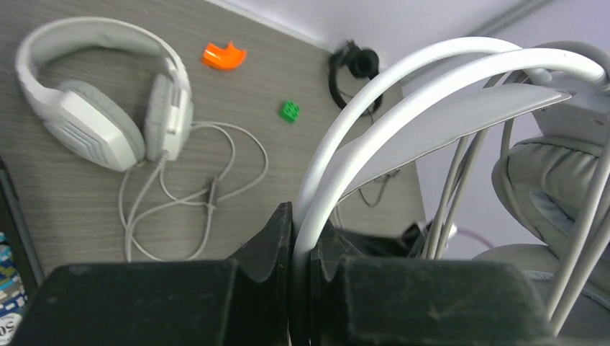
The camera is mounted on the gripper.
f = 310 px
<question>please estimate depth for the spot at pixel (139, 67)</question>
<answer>0.464m</answer>
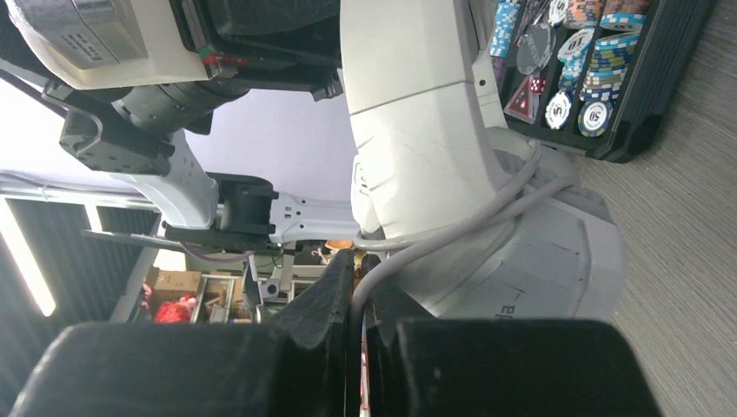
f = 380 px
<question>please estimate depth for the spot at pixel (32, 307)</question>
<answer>2.796m</answer>
